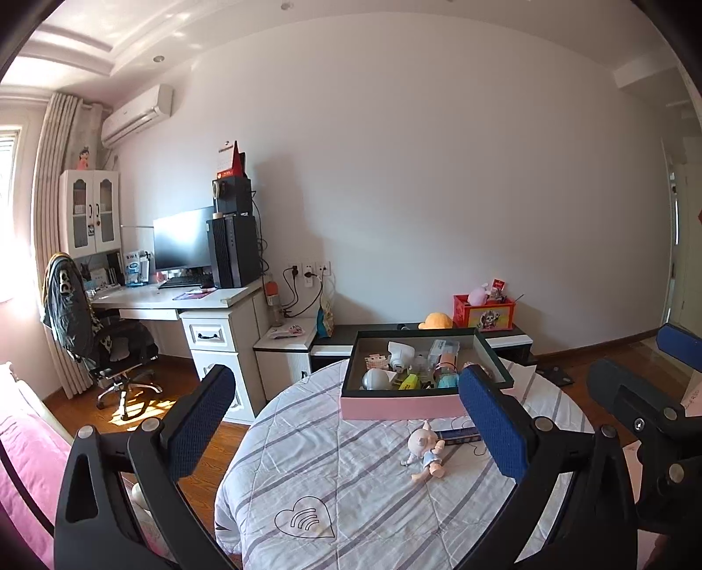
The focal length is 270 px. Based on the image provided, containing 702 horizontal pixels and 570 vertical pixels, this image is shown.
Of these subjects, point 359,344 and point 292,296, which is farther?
point 292,296

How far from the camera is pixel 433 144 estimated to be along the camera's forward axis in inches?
53.67

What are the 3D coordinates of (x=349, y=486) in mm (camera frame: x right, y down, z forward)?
(5, 242, 265)

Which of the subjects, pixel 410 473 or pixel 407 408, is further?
pixel 407 408

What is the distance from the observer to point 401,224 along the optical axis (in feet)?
4.88

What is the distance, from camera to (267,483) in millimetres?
267

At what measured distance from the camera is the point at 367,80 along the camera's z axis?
130.5 centimetres

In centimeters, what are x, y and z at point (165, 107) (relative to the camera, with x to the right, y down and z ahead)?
(-138.3, -139.3, 137.8)

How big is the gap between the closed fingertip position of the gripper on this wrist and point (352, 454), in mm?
272

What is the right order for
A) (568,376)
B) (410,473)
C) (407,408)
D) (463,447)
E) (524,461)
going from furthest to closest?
1. (568,376)
2. (407,408)
3. (463,447)
4. (410,473)
5. (524,461)

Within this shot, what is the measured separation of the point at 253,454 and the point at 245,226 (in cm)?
125.0

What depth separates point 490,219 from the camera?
141.8 cm

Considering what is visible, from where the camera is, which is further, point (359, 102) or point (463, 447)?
point (359, 102)

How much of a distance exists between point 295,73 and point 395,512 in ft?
6.64

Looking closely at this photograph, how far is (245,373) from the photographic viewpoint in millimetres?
1225

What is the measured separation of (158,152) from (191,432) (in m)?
2.30

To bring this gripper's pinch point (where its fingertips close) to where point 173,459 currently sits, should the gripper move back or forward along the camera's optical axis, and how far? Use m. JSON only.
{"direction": "back", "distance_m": 0.074}

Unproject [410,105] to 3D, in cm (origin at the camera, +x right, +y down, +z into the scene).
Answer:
(39.2, -110.0, 132.1)

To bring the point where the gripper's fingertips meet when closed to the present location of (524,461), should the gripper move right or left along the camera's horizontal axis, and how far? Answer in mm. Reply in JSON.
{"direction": "right", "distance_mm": 52}

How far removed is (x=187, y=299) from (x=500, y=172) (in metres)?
1.89

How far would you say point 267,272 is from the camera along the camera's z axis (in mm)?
1624

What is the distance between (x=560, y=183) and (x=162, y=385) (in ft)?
10.44

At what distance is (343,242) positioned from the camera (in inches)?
60.82

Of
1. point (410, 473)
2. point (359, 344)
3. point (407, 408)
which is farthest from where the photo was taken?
point (359, 344)

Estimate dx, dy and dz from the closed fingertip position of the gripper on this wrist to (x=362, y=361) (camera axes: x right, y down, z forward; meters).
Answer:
(0.038, 0.122, 0.433)

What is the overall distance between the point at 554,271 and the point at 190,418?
200.6 centimetres

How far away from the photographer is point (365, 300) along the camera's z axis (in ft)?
5.26
